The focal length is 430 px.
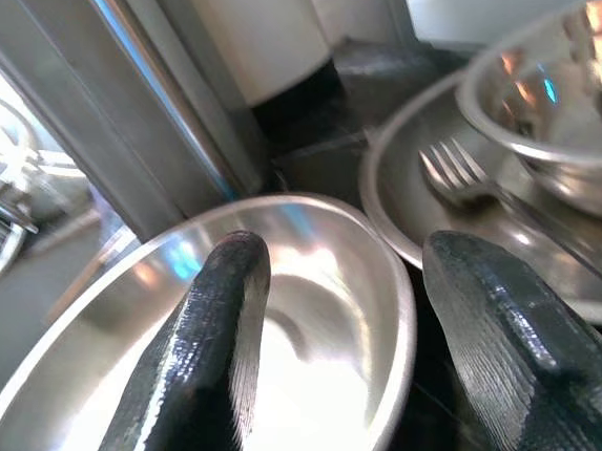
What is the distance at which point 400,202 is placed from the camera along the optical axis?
196mm

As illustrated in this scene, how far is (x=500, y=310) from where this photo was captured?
6.5 cm

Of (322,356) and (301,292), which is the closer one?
(322,356)

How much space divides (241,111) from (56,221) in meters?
0.302

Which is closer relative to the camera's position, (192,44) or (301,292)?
(301,292)

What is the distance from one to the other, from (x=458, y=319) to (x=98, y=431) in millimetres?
186

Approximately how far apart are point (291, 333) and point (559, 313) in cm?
13.6

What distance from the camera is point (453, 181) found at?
0.205 metres

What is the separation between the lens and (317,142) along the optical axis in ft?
1.140

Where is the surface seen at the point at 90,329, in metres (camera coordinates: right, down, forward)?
(-0.110, 0.055, 0.218)

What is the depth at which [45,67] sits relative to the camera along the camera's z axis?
23.1cm

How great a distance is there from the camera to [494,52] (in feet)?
0.582

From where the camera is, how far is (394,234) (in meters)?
0.170

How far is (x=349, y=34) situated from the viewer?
1.766ft

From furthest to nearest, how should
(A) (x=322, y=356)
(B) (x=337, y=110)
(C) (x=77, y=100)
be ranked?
(B) (x=337, y=110) > (C) (x=77, y=100) > (A) (x=322, y=356)

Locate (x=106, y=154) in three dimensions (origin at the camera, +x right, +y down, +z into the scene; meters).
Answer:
(-0.123, -0.045, 0.262)

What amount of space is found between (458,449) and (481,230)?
8.8cm

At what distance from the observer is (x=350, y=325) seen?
17.5 cm

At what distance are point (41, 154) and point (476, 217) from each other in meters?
0.394

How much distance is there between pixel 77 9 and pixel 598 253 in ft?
0.860

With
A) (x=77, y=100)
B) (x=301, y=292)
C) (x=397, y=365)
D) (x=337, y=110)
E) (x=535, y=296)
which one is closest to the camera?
(x=535, y=296)

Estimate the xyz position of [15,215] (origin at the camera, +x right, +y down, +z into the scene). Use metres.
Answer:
(-0.230, -0.008, 0.332)

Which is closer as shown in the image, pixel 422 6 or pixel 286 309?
pixel 286 309
